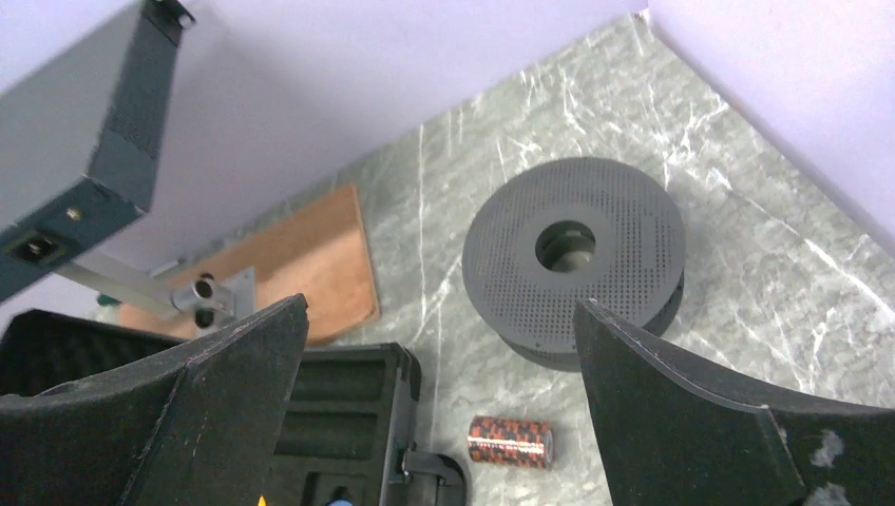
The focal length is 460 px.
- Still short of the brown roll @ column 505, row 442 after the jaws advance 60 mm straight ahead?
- No.
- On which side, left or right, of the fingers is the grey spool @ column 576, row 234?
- Right.
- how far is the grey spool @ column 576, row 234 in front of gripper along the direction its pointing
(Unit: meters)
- Roughly 0.214 m.
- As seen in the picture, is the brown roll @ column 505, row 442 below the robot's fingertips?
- Yes.
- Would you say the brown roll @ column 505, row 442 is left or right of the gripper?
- Right.
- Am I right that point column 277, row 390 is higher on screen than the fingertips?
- No.
